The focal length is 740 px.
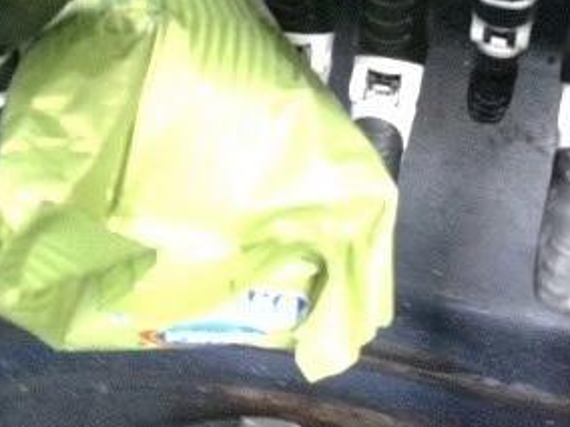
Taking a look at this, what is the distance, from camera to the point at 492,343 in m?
0.343

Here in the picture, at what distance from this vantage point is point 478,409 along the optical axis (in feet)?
0.958

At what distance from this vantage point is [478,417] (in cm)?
28.4

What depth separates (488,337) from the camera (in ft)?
1.134

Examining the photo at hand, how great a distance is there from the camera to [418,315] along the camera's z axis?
0.364 metres

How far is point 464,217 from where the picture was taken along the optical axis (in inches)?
14.14

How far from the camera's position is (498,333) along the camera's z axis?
0.348 metres

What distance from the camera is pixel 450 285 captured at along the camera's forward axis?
364 mm

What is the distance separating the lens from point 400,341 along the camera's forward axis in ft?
1.153

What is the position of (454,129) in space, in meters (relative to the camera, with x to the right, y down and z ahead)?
(0.084, -0.042, 0.358)
